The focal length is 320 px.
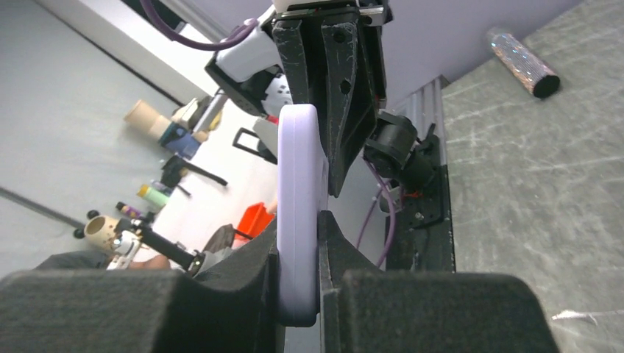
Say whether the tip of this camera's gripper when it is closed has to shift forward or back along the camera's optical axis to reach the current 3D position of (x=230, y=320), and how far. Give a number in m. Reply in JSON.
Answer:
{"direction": "back", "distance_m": 0.097}

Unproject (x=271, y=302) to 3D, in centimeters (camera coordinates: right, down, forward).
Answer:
(-1.2, 3.4, 8.5)

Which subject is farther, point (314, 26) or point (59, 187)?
point (59, 187)

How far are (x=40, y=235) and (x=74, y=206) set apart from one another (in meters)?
0.275

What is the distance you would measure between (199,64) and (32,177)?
5.385 feet

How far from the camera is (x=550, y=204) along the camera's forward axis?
1.270 feet

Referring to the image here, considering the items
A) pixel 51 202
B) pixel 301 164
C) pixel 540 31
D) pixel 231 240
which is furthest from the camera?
pixel 51 202

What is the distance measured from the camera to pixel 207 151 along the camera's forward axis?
9.350 ft

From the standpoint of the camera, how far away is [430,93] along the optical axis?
0.729 metres

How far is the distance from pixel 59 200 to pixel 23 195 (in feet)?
0.654

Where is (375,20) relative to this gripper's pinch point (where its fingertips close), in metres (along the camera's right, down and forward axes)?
(0.043, -0.120, 0.058)

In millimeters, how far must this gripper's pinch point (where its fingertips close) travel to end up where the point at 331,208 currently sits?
631

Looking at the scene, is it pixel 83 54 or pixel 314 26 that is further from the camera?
pixel 83 54

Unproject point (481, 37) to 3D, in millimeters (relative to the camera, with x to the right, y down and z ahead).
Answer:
(338, -283, 653)

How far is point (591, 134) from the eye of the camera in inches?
15.62

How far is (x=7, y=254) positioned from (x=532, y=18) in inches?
117.21

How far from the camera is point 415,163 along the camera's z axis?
1.744 ft

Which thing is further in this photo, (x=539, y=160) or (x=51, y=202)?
(x=51, y=202)

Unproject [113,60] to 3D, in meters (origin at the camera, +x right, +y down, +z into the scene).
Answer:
(-1.873, -1.049, 2.899)

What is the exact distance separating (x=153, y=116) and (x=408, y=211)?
2.781 meters

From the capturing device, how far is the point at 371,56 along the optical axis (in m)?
0.235

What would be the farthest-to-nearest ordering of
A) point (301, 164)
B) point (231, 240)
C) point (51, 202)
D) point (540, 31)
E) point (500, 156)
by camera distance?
point (51, 202) → point (231, 240) → point (540, 31) → point (500, 156) → point (301, 164)

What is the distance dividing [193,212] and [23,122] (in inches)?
53.89

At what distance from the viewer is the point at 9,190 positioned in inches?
85.07

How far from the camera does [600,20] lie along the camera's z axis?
1.594 ft

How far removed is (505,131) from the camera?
19.91 inches

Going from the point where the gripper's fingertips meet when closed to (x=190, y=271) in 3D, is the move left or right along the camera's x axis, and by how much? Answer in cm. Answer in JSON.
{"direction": "left", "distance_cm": 40.2}
